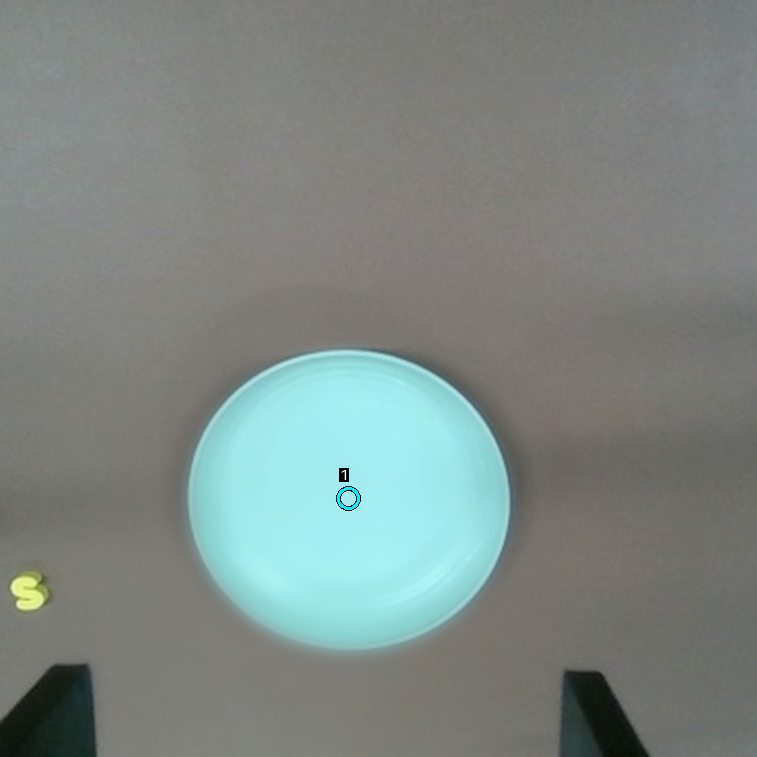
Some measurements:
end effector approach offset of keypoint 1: 13.8 inches.
